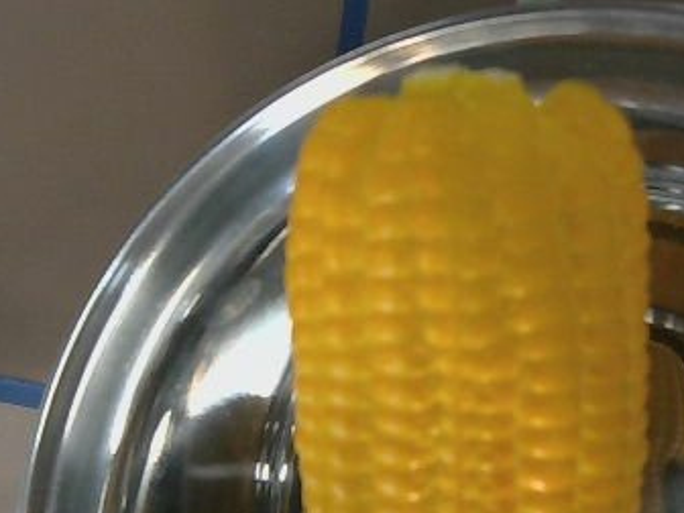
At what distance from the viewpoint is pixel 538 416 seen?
0.385 feet

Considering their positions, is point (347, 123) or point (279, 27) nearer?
point (347, 123)

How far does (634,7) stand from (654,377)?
11.0 centimetres

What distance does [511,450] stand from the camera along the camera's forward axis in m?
0.118

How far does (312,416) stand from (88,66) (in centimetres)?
31.1

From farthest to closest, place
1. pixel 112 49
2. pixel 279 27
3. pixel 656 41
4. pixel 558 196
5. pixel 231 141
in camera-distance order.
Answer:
pixel 112 49 → pixel 279 27 → pixel 231 141 → pixel 656 41 → pixel 558 196

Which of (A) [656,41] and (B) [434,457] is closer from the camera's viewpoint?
(B) [434,457]

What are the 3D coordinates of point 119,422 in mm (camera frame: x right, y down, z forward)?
(-54, 40, 229)

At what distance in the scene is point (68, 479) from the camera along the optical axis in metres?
0.227

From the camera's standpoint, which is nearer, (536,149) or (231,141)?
(536,149)

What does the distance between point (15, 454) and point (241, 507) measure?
0.174 metres

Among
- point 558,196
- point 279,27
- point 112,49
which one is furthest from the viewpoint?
point 112,49

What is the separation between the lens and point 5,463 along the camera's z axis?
0.398m

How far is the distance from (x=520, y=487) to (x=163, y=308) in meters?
0.129

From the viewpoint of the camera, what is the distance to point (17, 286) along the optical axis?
1.331 ft

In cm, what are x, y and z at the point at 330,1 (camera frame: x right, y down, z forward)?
(-0.4, -9.6, 35.9)

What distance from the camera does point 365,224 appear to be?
0.120 m

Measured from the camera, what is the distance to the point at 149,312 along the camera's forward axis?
0.227 m

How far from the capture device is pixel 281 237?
23.0 centimetres

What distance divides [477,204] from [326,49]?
0.830 feet

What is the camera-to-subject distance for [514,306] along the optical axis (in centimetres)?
11.6

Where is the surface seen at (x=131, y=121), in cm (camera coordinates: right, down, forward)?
(-8.6, -5.5, 39.1)

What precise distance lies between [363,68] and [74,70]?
9.31 inches
